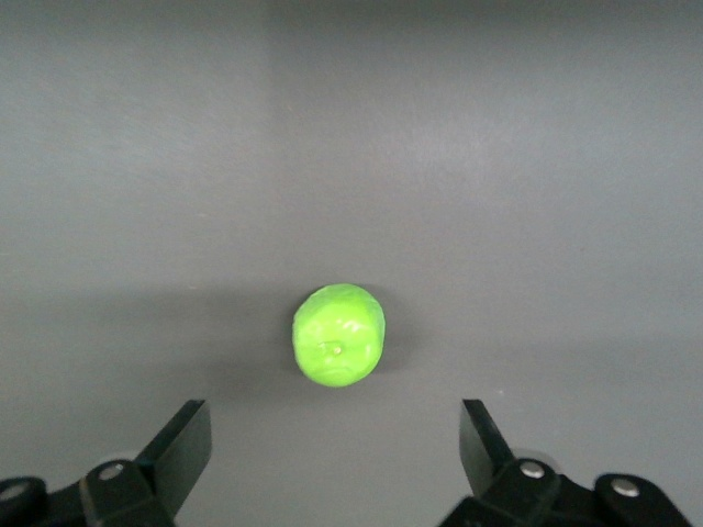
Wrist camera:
**How far is the point at (108, 191) from me, looking through this camera? Answer in cm.**
34.8

**What's the camera's distance to the point at (587, 407)? Answer in cm.**
38.0

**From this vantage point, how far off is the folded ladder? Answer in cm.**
Not in this picture

